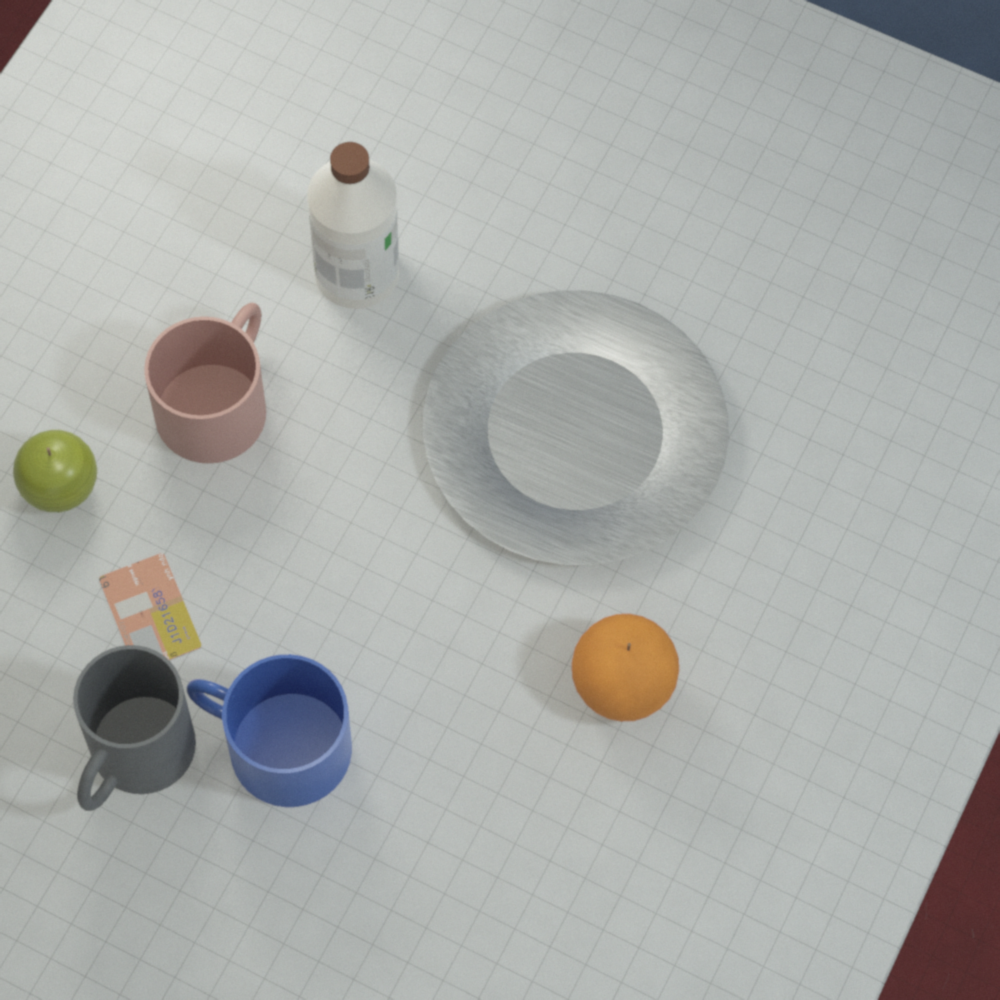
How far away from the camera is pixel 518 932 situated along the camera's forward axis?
6.368 feet

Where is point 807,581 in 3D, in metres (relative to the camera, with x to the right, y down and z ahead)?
(0.239, 0.063, 2.061)

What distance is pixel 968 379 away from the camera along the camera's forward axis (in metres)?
2.138

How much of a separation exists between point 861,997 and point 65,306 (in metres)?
0.835

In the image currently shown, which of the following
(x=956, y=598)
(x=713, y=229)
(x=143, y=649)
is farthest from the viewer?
(x=713, y=229)

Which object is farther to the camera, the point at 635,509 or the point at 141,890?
the point at 635,509

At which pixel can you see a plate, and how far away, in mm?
(575, 427), 2109 mm

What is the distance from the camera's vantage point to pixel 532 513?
6.799ft

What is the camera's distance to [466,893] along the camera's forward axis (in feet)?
6.406

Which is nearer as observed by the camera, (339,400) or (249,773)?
(249,773)

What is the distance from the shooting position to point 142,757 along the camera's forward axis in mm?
1907

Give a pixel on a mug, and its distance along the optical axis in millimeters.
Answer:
(132, 713), 2002 millimeters

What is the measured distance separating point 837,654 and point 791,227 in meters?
0.379

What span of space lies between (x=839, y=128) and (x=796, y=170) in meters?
0.057

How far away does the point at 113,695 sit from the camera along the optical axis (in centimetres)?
198.4

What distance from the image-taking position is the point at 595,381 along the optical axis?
83.72 inches

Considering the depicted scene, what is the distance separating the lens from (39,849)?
196.1 centimetres

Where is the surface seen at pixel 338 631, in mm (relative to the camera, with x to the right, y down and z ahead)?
(-124, 101, 2037)

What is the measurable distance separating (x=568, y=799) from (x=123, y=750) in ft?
1.103
